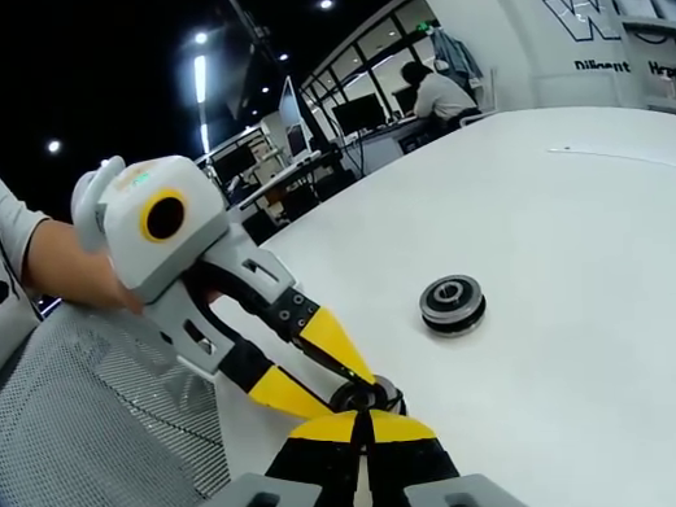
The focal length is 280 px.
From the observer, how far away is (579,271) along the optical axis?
0.136 metres

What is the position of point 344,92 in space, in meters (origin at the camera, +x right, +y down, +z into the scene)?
(0.071, -2.820, 4.213)

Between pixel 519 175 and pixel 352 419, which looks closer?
pixel 352 419

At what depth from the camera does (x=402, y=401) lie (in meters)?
0.129

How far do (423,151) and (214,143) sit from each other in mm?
5077

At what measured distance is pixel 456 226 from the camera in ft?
0.901

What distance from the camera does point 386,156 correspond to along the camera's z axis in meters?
2.127

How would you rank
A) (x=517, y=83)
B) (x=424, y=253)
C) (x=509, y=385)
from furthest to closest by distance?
1. (x=517, y=83)
2. (x=424, y=253)
3. (x=509, y=385)

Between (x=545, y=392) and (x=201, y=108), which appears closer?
(x=545, y=392)

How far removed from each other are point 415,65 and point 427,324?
2265 mm

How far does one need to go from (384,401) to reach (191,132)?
5.114 m

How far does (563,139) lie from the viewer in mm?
357

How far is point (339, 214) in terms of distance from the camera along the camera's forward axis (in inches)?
20.62

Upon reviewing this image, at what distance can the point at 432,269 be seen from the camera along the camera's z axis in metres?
0.229

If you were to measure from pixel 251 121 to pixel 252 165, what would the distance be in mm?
2078

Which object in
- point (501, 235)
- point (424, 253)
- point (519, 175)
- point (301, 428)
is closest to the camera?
point (301, 428)

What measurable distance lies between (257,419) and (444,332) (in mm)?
148

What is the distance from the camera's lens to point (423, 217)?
334 millimetres

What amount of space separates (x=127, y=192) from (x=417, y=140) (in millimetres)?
2225

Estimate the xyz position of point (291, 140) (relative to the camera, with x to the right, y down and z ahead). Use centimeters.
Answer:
(-16.9, -40.5, 91.6)

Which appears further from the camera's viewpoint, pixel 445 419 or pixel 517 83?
pixel 517 83

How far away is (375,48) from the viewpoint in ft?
10.520

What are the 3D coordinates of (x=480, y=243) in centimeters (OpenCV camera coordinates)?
(12.9, -1.2, 22.6)
